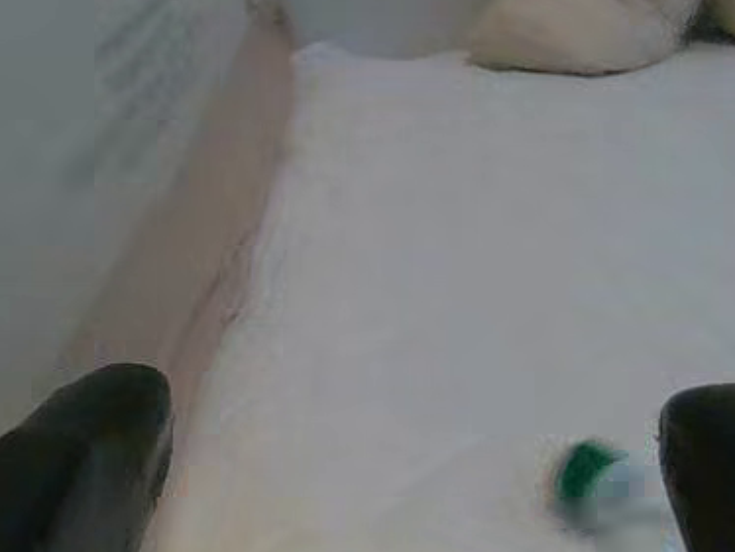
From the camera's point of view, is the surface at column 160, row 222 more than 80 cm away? No.
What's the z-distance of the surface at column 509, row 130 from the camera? 78.3 cm.
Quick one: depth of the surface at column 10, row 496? 6.6 cm.
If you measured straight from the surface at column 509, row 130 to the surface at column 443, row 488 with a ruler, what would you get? 49.9 cm.
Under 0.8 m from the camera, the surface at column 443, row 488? Yes.
